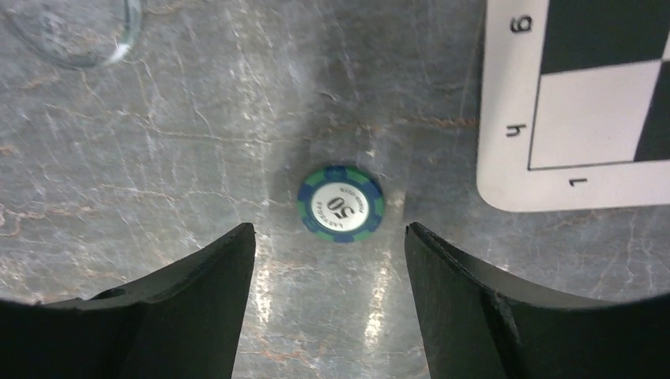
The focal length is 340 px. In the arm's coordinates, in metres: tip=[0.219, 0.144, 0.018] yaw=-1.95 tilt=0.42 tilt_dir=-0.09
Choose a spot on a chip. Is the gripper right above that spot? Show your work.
Chip: pixel (340, 199)
Where the gripper would land: (332, 215)
Gap right in the picture ≈ 0.003 m
Gap up in the picture ≈ 0.009 m
Picture right, in the arm's axes = (cos(yaw), sin(yaw)) = (cos(-1.95), sin(-1.95)) = (-0.370, -0.929)
Picture up, in the arm's axes = (-sin(yaw), cos(yaw)) = (0.929, -0.370)
Move = gap right × picture right + gap up × picture up = 0.003 × (-0.370, -0.929) + 0.009 × (0.929, -0.370) = (0.007, -0.006) m
Goal = tip + move = (0.219, 0.144) + (0.007, -0.006) = (0.226, 0.138) m
Length of the move = √(0.007² + (-0.006)²) = 0.009 m
Lined up (within 0.02 m)? 0.009 < 0.02, so yes
